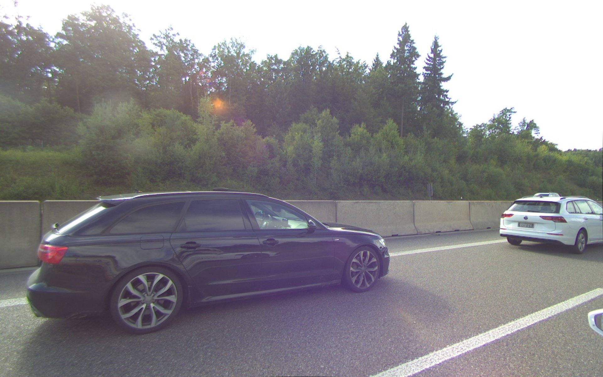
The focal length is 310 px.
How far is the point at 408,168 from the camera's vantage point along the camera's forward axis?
140ft

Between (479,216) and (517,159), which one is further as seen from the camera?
(517,159)

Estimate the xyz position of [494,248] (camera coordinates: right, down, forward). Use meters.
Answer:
(5.09, 1.48, 8.25)

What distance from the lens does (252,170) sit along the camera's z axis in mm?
30929

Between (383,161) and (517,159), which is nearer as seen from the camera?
(383,161)

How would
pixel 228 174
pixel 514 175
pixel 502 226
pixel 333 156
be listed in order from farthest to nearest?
1. pixel 514 175
2. pixel 333 156
3. pixel 228 174
4. pixel 502 226

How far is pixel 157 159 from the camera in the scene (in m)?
26.4

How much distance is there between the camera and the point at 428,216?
11797mm

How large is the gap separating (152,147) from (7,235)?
24007 millimetres

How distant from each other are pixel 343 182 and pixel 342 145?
8.61m

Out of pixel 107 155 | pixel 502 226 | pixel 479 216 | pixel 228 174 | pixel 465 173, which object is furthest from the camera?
pixel 465 173

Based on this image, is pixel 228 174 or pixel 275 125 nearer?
pixel 228 174

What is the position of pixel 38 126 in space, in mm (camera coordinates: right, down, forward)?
(-25859, -5998, 30147)

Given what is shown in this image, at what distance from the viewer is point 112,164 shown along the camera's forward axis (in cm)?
2554

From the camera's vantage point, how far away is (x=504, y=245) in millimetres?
8685

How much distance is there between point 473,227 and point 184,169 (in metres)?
23.6

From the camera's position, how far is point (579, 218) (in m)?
8.29

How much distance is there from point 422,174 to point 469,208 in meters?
34.2

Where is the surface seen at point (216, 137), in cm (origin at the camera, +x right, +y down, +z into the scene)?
(-927, -550, 3293)

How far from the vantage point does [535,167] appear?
79736mm

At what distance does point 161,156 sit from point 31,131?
1433 cm

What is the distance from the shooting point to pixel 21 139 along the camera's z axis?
2896cm

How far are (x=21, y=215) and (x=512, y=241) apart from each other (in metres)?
11.5
